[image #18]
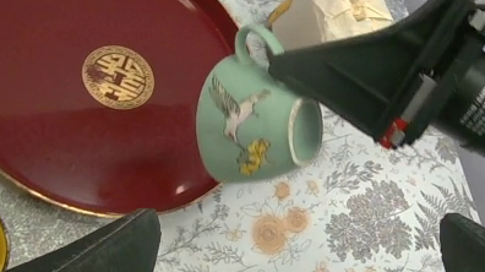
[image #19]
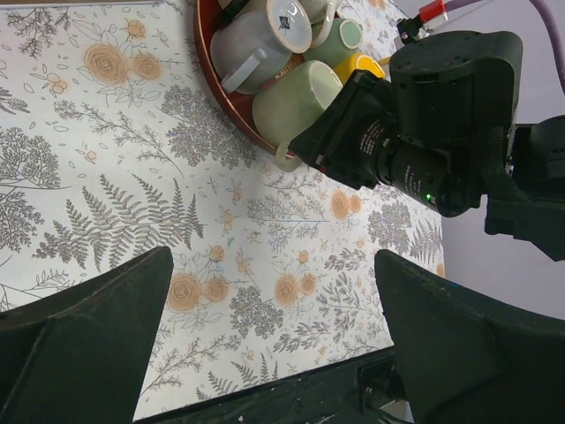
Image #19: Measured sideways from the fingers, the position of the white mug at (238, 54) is 42 millimeters to the left.
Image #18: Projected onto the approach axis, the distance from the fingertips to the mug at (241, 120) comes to 138 millimeters.
